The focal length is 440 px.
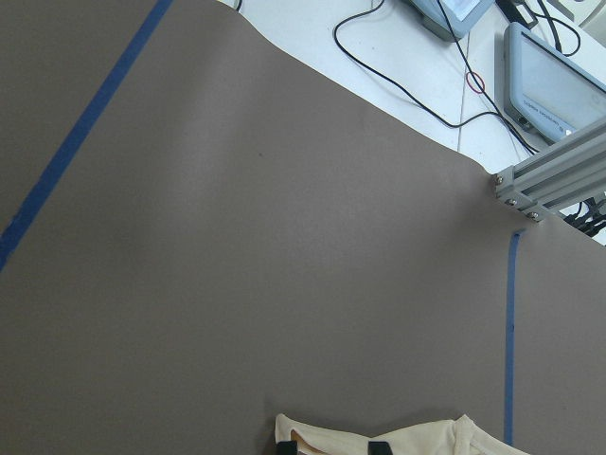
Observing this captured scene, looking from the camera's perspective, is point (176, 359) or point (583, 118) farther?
point (583, 118)

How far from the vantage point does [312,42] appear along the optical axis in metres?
0.59

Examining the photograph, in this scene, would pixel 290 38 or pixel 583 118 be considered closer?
pixel 290 38

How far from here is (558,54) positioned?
82.8 cm

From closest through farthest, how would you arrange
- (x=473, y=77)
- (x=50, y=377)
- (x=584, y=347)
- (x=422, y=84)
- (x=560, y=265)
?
(x=50, y=377) → (x=584, y=347) → (x=560, y=265) → (x=422, y=84) → (x=473, y=77)

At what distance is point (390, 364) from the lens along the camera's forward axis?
34.1 cm

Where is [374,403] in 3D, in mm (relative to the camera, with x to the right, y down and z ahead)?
(52, 127, 323)

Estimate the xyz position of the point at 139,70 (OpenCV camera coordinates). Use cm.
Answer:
(-12.4, -12.1, 33.3)

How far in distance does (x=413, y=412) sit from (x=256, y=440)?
12.7 centimetres

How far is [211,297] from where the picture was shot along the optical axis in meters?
0.30

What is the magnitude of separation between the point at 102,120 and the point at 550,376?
0.45 m

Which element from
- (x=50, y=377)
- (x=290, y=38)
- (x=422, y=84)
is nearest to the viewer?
(x=50, y=377)

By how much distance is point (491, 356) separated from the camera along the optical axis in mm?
392

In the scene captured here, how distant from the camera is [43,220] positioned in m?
0.27

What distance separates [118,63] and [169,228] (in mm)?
134

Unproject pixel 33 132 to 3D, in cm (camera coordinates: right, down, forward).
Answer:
(-17.4, -6.3, 28.3)

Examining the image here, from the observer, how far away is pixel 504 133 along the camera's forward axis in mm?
713

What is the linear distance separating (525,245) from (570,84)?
52.0 cm

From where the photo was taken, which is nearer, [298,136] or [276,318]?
[276,318]

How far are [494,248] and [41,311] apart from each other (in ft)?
1.29

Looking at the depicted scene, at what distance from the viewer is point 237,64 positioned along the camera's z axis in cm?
37.8

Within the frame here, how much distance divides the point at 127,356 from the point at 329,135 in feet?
0.81

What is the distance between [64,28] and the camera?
31.8cm
